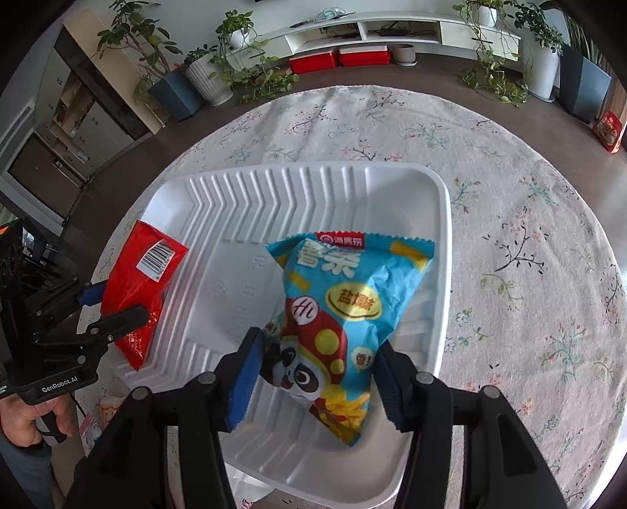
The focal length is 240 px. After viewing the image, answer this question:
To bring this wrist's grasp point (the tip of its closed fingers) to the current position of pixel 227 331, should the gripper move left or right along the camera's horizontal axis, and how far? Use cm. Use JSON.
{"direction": "left", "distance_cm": 6.3}

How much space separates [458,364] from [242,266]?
161mm

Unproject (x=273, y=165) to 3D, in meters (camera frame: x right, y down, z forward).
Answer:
(-0.031, -0.081, 0.169)

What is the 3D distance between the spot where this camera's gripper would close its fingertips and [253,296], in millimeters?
59

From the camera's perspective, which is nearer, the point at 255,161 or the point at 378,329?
the point at 378,329

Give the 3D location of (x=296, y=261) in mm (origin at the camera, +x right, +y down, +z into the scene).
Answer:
(-8, -5, 105)

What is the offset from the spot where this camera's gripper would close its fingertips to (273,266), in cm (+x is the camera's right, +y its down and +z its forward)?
(-3.0, -4.1, 3.9)

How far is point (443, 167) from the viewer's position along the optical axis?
0.16m

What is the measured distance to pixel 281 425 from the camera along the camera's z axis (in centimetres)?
12.4

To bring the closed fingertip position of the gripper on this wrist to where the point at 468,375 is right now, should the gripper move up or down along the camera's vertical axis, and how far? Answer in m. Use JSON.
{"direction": "down", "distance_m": 0.022}

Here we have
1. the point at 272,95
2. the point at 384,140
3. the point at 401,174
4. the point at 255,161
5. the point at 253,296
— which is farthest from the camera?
the point at 272,95

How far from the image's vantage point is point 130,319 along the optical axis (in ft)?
0.45

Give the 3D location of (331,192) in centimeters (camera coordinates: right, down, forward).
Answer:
(1.3, -5.8, 17.0)

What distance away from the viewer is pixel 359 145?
0.20m

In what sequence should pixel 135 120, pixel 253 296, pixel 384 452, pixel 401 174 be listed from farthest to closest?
pixel 135 120 → pixel 253 296 → pixel 401 174 → pixel 384 452

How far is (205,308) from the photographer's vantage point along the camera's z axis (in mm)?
172

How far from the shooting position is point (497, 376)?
9.9 cm

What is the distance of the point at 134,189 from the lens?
61.03 inches

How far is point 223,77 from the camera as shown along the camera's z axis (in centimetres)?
132.7

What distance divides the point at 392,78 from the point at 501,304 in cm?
153.9

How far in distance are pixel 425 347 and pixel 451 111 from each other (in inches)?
9.80

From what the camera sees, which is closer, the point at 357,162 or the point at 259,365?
the point at 259,365

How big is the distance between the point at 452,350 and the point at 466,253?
6.2 cm

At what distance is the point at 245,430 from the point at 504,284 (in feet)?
0.60

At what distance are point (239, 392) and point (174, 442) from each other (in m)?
0.14

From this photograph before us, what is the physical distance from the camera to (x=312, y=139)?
0.717ft
